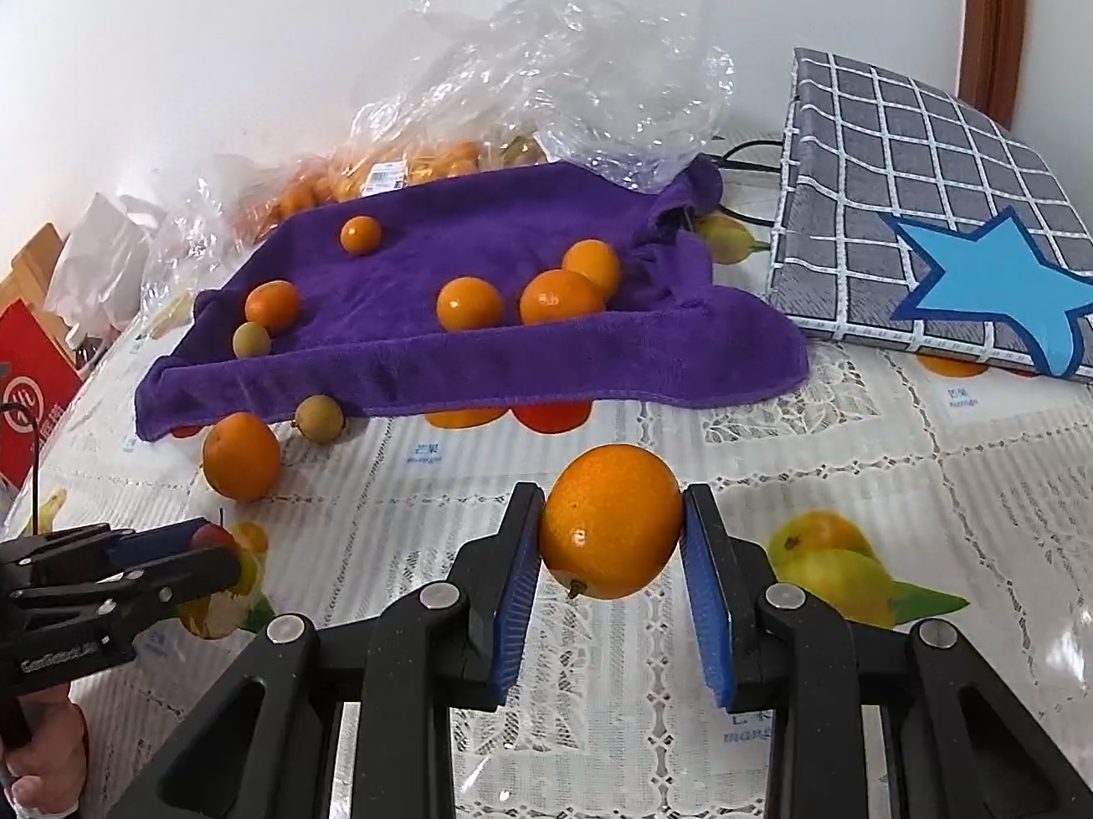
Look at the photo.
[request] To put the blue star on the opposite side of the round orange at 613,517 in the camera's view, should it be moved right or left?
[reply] Left
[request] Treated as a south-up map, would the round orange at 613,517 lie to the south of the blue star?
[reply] No
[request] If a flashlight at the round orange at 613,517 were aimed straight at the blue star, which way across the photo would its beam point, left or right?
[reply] Right
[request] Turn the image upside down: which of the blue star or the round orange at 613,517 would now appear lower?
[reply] The blue star
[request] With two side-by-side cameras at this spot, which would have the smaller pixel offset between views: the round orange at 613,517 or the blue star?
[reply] The blue star
